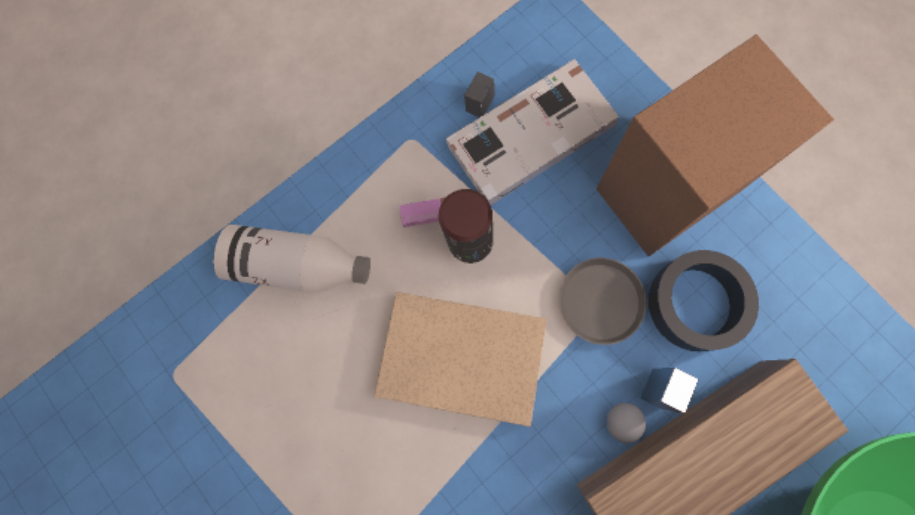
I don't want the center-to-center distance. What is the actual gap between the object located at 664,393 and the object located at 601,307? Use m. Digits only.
0.042
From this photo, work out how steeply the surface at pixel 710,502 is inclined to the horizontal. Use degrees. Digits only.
0
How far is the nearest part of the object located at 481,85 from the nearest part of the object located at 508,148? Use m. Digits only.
0.007
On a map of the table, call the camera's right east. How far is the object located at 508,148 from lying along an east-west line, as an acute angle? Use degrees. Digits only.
33
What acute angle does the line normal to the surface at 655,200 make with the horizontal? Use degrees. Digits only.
0
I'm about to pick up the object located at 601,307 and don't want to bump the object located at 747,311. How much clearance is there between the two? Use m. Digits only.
0.005
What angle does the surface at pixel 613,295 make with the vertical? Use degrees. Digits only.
90
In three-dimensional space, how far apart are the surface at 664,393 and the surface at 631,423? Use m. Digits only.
0.067
